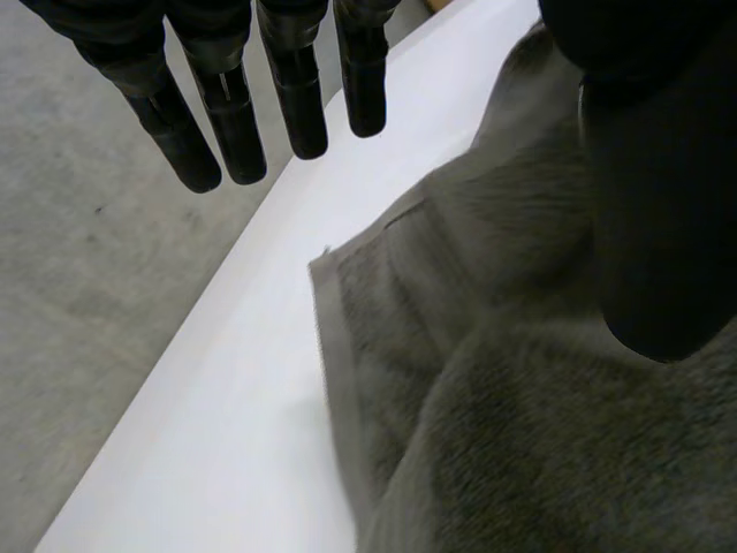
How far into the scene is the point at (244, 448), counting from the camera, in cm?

Approximately 34.0 centimeters.

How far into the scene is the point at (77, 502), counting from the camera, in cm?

Approximately 46.6 centimeters.

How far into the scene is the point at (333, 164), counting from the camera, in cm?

Approximately 61.1 centimeters.

